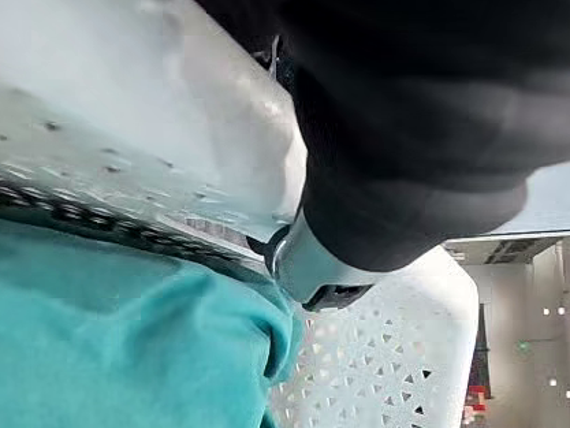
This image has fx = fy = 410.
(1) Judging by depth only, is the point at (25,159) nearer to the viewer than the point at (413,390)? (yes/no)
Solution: yes
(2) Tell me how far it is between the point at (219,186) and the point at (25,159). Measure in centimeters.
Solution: 4.3 cm
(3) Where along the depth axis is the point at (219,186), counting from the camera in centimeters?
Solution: 9.6 cm
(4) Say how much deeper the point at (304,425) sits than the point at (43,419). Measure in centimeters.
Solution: 11.7 cm
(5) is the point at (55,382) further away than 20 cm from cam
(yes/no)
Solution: no
